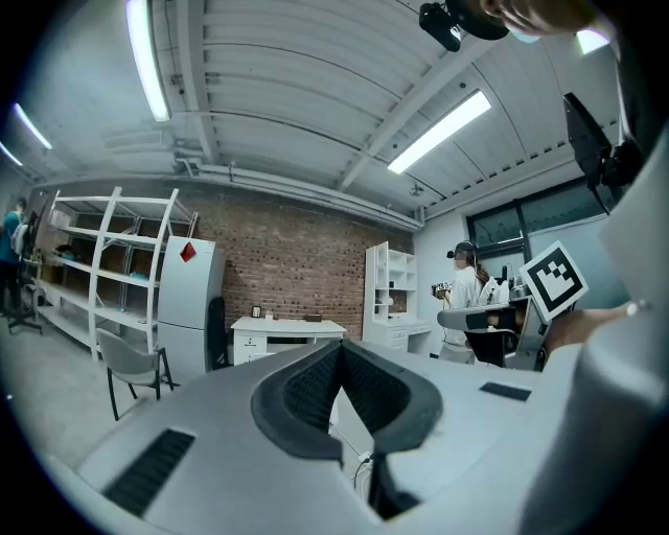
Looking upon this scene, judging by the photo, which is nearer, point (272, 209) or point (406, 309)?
point (272, 209)

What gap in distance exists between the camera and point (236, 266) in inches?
72.93

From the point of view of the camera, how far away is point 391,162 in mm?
1489

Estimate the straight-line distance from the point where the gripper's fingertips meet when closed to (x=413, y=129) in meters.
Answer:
2.10

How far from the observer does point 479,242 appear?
222.2cm

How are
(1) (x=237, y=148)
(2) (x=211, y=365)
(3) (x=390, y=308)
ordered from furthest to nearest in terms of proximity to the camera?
(3) (x=390, y=308) → (1) (x=237, y=148) → (2) (x=211, y=365)

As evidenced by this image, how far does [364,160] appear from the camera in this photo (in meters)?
1.66

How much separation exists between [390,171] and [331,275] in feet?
5.78

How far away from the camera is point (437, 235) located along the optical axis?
2643 mm

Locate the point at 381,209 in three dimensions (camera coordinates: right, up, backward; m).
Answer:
(0.701, 0.874, -2.379)

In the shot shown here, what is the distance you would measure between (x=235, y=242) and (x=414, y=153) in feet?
7.74

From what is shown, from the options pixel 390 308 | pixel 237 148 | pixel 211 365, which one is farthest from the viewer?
pixel 390 308

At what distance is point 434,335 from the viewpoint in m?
2.34

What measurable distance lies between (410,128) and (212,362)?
318.3 cm

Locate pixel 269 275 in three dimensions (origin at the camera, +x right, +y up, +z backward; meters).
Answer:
(-0.902, -0.146, -2.005)

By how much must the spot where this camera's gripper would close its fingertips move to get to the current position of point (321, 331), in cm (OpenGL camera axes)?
(-17.0, -66.1, -147.8)

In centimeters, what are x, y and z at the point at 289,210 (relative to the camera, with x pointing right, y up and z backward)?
(-71.2, 80.7, -223.2)

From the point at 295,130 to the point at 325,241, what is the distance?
1.54m

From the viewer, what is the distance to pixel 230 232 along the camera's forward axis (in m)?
1.87

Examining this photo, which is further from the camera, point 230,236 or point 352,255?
point 352,255

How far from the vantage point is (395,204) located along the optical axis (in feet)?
9.19

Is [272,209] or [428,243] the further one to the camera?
[428,243]

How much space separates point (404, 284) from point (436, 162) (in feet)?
6.35

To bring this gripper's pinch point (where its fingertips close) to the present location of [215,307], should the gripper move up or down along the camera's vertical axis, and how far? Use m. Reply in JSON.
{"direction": "down", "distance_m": 0.396}

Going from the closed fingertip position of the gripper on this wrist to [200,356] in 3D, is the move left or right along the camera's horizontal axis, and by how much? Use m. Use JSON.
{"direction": "left", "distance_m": 1.284}

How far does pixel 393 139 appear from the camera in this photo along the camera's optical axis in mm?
1478

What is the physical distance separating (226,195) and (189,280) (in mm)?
1376
